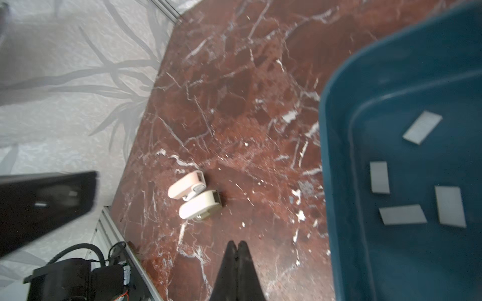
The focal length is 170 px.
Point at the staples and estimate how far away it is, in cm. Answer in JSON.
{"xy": [379, 177], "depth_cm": 15.8}
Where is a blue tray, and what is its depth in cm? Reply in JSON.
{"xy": [328, 156], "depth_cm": 13.6}
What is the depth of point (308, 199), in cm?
19.9
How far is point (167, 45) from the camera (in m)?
0.63
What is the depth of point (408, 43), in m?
0.13
